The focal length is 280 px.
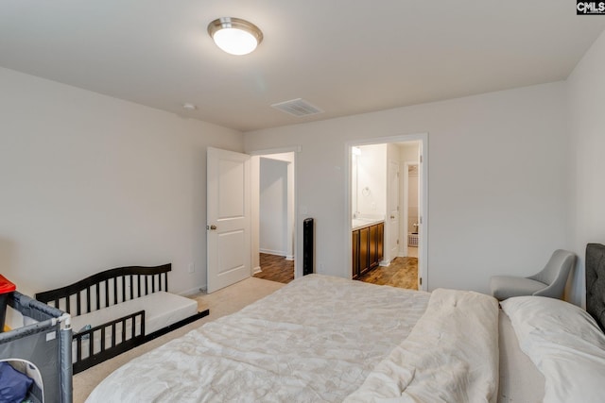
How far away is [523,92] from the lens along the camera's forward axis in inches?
110

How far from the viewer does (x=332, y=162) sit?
3.95 m

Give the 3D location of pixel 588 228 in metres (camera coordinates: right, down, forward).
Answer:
(2.12, 0.20, 2.08)

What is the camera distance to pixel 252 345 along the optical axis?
4.68 feet

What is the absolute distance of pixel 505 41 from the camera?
6.40ft

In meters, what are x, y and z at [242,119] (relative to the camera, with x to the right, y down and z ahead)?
(-0.84, -1.16, 3.93)

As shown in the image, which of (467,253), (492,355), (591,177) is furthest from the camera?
(467,253)

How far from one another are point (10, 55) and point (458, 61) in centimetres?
348

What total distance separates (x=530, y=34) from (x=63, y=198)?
4062mm

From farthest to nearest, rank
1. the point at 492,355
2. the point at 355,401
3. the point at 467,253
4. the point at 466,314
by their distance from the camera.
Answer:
the point at 467,253 > the point at 466,314 > the point at 492,355 > the point at 355,401

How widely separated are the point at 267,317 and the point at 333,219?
236cm

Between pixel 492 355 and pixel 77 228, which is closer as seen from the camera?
pixel 492 355

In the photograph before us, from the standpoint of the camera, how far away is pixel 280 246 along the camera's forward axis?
645 cm

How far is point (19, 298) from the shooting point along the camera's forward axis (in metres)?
1.84

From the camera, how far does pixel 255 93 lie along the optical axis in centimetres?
291

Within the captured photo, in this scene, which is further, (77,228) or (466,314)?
(77,228)

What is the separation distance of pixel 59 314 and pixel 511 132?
400 centimetres

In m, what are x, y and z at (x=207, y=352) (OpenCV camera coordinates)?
(-0.47, 0.74, 1.38)

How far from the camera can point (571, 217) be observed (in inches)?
97.7

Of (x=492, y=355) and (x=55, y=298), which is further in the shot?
(x=55, y=298)

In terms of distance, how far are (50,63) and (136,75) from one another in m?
0.62

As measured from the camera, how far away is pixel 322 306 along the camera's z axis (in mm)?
1956

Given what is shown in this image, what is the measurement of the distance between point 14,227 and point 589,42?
470cm
